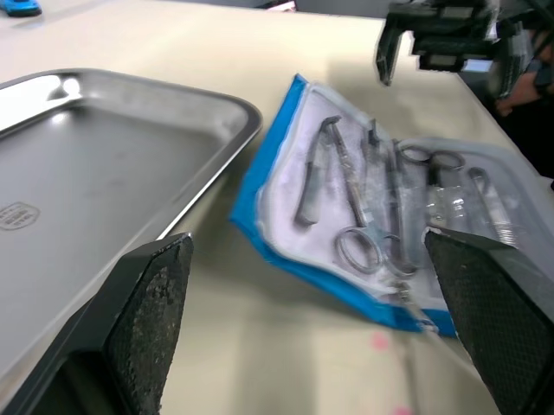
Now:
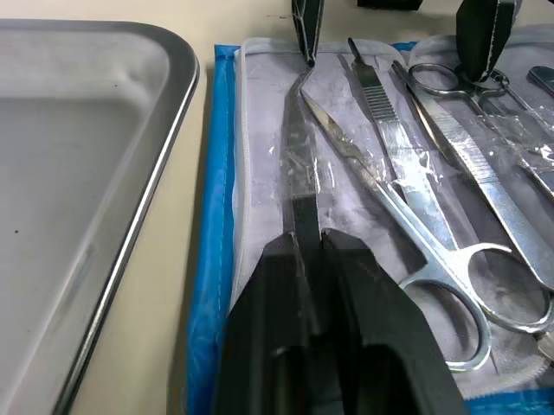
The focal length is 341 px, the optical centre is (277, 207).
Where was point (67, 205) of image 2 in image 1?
[163, 181]
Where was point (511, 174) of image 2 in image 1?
[423, 224]
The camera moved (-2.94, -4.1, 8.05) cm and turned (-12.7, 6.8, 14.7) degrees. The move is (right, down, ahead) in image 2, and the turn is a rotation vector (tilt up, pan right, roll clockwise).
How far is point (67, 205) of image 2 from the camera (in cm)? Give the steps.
In image 1: (163, 181)
Lens distortion: small
With the camera's turn undone = (163, 181) rotated by (12.7, -6.8, -14.7) degrees = (98, 138)
Shift in y = 138 − 205 = -67 px
Pixels from centre = 138 − 207 = -69 px
Depth = (focal length × move down − pixels from centre × move ahead) / shift = (341 × (-4.1) − (-69) × 8.05) / (-67) = (-1398.1 − (-555.45)) / (-67) = -842.65 / (-67) = 12.6 cm
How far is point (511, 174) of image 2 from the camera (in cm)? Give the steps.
In image 1: (423, 224)
Lens distortion: small
With the camera's turn undone = (423, 224) rotated by (12.7, -6.8, -14.7) degrees = (370, 117)
Shift in x = 370 − 511 = -141 px
Pixels from centre = 370 − 277 = 93 px
Depth = (focal length × move right − pixels from centre × move ahead) / shift = (341 × (-2.94) − 93 × 8.05) / (-141) = (-1002.54 − 748.65) / (-141) = -1751.19 / (-141) = 12.4 cm
